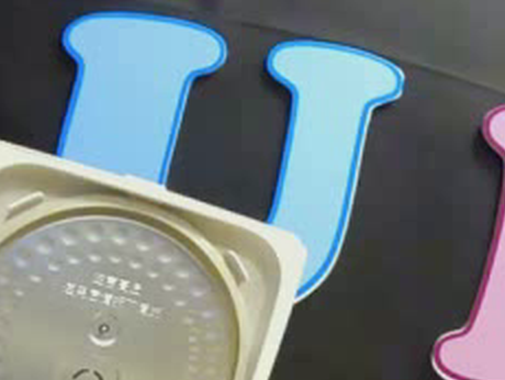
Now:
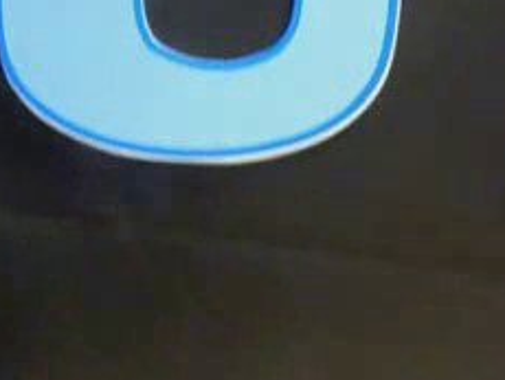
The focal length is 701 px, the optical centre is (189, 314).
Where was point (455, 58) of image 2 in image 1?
[385, 257]
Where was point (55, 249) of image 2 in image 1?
hidden
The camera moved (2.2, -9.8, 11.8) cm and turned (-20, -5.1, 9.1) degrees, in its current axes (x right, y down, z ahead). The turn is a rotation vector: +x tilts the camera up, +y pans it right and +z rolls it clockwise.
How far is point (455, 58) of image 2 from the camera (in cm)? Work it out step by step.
Match in image 1: (385, 257)
Lens distortion: too large to triangulate
Depth ≈ 42.3 cm
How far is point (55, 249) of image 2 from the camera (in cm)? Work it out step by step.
Match in image 1: hidden, so can't triangulate
Depth ≈ 53.8 cm
